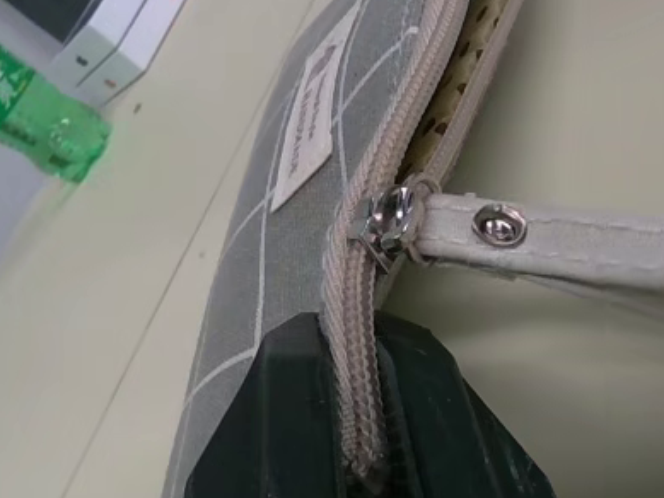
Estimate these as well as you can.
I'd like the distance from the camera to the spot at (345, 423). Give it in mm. It's 74 millimetres away.
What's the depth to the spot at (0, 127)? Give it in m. It's about 0.440 metres away.
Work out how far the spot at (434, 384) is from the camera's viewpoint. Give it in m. About 0.073 metres from the camera.
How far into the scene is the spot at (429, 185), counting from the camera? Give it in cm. 9.0 centimetres or so.
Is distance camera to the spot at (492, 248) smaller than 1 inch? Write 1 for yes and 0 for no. 0
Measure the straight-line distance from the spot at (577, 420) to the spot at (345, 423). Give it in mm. Just about 46 millimetres.
